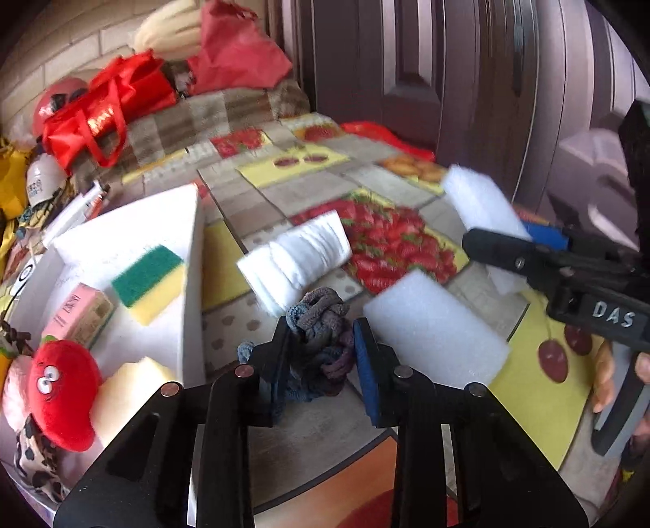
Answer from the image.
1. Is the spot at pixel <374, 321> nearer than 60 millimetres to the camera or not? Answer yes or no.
No
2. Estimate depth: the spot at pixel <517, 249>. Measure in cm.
Roughly 9.0 centimetres
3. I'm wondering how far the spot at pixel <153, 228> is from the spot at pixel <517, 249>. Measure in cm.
Roughly 32.0 centimetres
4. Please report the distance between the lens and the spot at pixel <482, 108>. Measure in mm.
Roughly 321 millimetres
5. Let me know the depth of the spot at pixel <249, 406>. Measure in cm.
Roughly 6.7 centimetres
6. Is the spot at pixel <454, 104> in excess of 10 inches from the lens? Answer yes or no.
Yes
